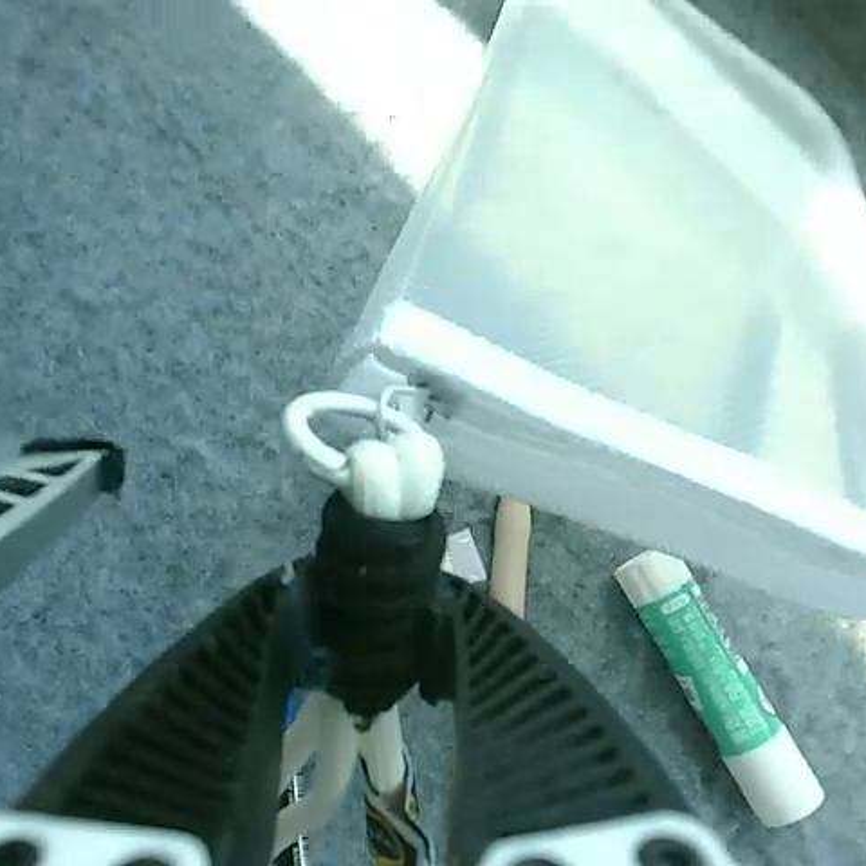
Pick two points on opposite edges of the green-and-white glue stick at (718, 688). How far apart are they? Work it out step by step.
True size ≈ 1.9 cm
Opposite edges: (691, 705), (749, 669)
Apparent size = √((749 − 691)² + (705 − 669)²) = 68 px
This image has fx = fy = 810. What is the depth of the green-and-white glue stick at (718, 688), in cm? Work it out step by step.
Depth = focal length × true size ÷ apparent size = 810 × 1.9 ÷ 68 = 22.6 cm
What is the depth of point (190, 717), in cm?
9.1
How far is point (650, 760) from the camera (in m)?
0.086
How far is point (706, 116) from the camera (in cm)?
28.4
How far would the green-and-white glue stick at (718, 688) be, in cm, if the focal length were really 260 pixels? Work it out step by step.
Depth = focal length × true size ÷ apparent size = 260 × 1.9 ÷ 68 = 7.3 cm
